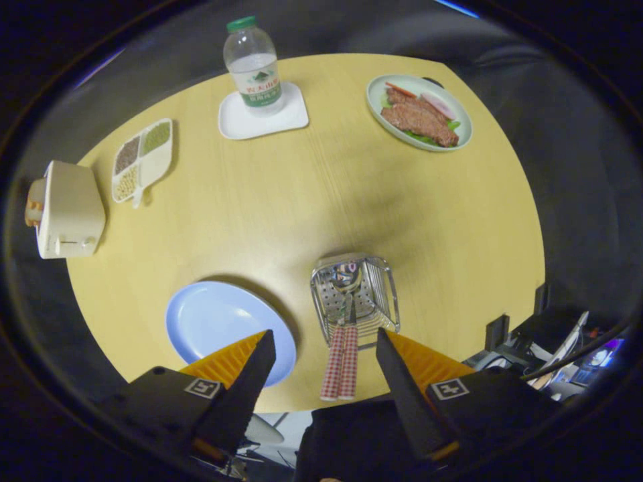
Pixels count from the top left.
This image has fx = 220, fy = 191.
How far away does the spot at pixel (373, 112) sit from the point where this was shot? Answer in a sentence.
The distance between the lens and the spot at pixel (373, 112) is 28.3 cm.
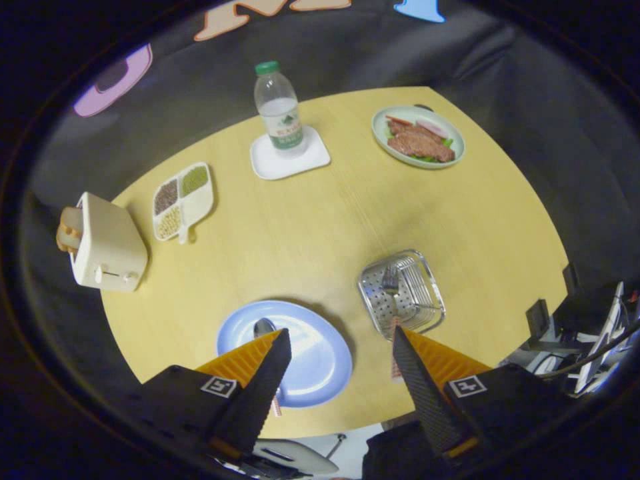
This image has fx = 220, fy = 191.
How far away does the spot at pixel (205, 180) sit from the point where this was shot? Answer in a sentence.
The distance between the lens and the spot at pixel (205, 180) is 36.7 cm.
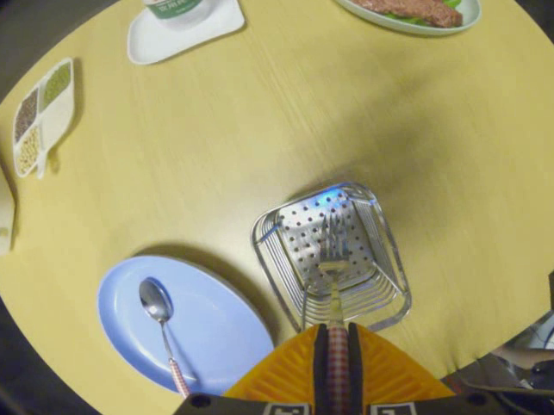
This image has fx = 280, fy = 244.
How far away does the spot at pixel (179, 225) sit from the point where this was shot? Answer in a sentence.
The distance between the lens and the spot at pixel (179, 225) is 27.2 cm.
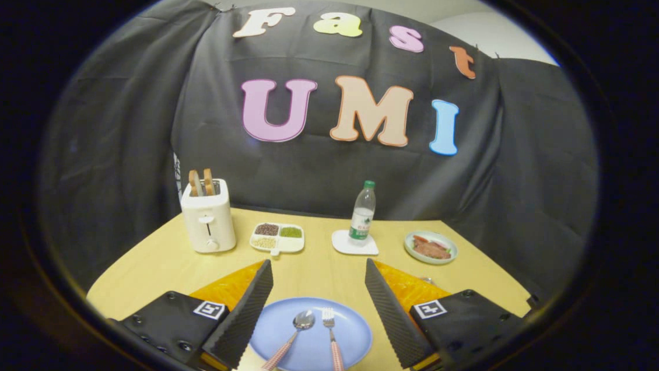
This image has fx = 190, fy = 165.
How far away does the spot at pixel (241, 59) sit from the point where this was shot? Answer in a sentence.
The distance between the lens and the spot at pixel (241, 59) is 56.8 cm.
